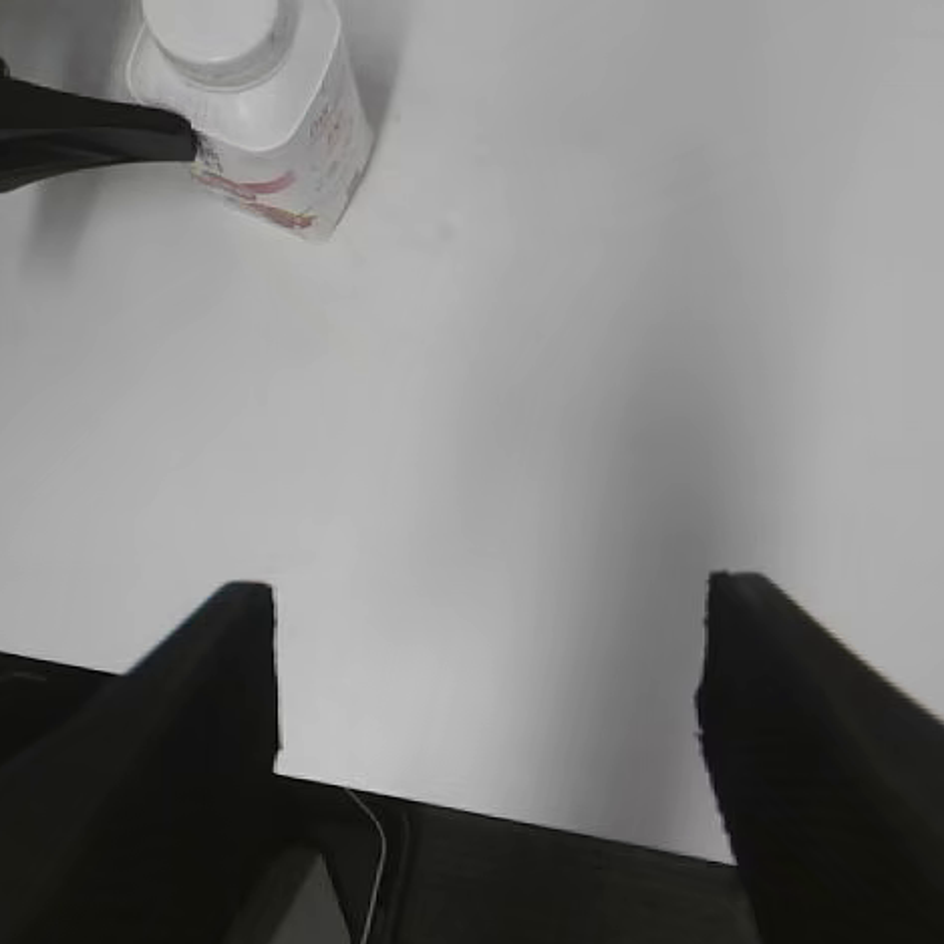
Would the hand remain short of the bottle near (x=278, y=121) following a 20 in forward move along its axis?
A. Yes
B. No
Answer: B.
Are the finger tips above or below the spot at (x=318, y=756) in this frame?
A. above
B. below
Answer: A.
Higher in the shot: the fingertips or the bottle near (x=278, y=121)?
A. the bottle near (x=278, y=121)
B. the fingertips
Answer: A.
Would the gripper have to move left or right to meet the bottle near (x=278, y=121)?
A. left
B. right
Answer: A.
